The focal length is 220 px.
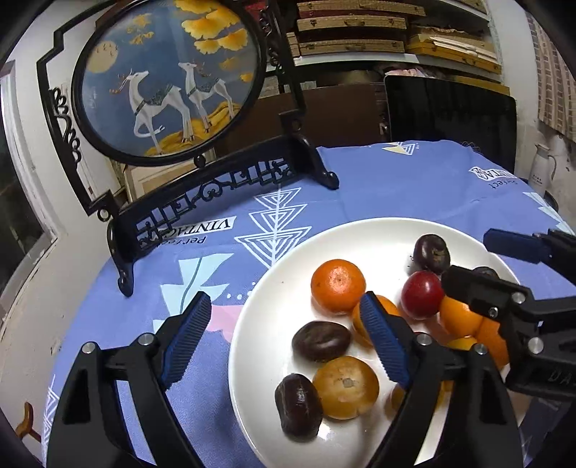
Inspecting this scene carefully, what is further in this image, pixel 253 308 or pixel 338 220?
pixel 338 220

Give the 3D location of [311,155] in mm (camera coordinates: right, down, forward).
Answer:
(45, -138, 358)

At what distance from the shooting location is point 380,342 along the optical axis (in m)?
0.085

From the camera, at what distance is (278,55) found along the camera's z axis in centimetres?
27.6

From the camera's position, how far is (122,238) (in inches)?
11.05

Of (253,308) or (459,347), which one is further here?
(253,308)

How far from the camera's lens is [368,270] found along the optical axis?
0.665ft

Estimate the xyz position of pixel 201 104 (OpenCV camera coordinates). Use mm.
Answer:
(-122, -194, 265)

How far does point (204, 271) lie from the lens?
0.867ft

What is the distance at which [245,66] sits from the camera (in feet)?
0.858

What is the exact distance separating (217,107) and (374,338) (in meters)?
0.337

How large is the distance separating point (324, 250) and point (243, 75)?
0.285m

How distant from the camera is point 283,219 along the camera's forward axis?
0.320 meters

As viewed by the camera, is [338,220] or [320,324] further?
[338,220]

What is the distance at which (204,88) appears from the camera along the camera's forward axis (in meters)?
0.255

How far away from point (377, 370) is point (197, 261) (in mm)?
249

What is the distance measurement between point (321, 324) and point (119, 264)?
295 mm

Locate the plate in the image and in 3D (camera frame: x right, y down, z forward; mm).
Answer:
[259,324], at (-20, 68, 163)
